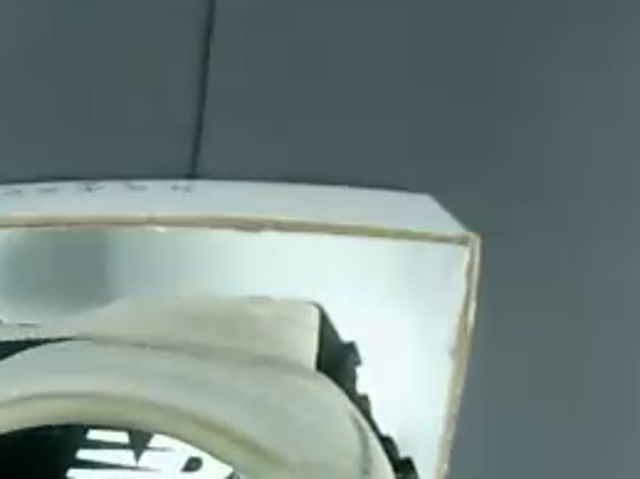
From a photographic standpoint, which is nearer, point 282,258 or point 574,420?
point 282,258

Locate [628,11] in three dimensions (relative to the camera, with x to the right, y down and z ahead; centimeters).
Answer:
(18.9, -15.7, 27.0)

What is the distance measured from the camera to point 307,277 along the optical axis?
0.704ft

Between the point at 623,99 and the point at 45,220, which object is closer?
the point at 45,220

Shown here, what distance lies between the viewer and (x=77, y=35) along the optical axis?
0.284m

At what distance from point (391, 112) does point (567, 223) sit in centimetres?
13.0

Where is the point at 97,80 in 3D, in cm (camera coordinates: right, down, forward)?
(-13.6, -10.2, 29.1)

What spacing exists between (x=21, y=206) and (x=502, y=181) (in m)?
0.259

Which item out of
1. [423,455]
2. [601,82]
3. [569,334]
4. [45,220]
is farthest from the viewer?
[569,334]

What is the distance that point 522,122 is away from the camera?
0.958 feet

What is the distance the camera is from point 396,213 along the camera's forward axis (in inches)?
8.38

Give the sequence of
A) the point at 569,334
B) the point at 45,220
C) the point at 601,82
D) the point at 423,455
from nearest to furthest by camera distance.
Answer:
the point at 45,220 < the point at 423,455 < the point at 601,82 < the point at 569,334

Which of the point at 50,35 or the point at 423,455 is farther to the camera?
the point at 50,35

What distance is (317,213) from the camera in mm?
216

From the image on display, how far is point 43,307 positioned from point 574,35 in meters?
0.319

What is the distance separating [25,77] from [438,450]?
331mm

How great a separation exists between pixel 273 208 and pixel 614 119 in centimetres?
22.3

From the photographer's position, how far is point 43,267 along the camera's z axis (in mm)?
198

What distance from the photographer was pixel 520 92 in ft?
0.944

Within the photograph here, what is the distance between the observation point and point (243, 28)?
283 mm

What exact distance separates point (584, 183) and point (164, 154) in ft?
0.844

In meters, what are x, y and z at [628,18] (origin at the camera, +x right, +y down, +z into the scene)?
(0.189, -0.152, 0.271)

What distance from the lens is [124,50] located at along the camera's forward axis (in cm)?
28.7
